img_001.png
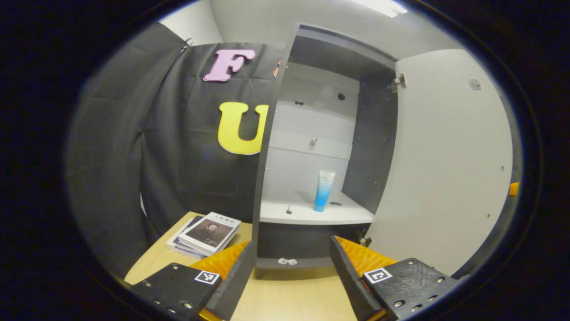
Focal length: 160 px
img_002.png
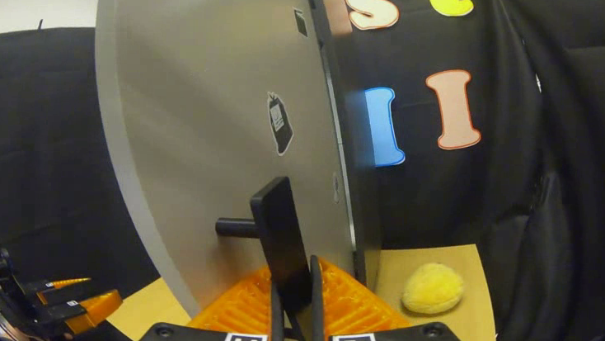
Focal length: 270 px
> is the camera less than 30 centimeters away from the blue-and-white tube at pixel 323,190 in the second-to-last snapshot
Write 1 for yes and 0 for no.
0
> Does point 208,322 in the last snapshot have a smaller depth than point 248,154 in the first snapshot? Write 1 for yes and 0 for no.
1
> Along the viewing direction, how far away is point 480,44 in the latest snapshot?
about 70.1 centimeters
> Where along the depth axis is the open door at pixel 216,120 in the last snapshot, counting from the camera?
about 12.6 centimeters
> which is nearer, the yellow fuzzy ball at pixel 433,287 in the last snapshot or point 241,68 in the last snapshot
point 241,68 in the last snapshot
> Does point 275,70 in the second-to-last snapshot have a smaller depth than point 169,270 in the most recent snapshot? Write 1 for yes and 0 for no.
0
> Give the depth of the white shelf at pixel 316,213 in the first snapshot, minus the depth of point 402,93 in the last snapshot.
-43.4 centimeters
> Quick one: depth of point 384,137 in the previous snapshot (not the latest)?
about 41.1 centimeters
